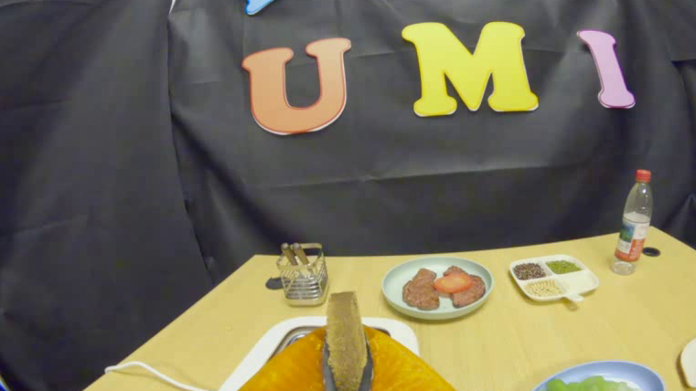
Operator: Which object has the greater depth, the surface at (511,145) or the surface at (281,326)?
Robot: the surface at (511,145)
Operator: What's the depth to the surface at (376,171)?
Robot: 0.797 meters
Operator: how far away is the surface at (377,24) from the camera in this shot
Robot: 0.706 meters
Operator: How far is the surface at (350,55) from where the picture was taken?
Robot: 0.743 meters
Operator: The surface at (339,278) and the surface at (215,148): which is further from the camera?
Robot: the surface at (215,148)
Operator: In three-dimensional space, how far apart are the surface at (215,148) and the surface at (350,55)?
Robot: 0.496 meters
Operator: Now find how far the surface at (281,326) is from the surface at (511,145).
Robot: 0.743 meters
